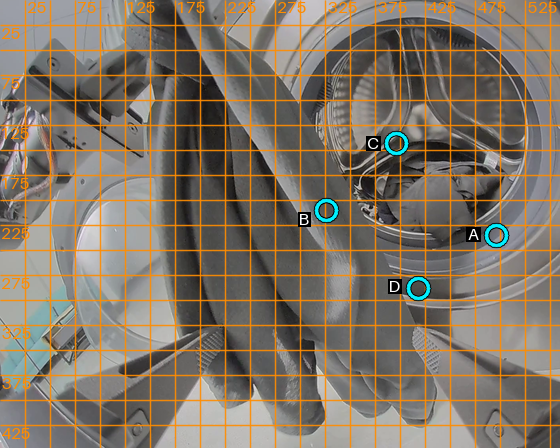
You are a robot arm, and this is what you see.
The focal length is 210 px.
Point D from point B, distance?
about 27.0 centimetres

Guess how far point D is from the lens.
about 25.5 centimetres

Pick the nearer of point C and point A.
point A

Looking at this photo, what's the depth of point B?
about 8.7 centimetres

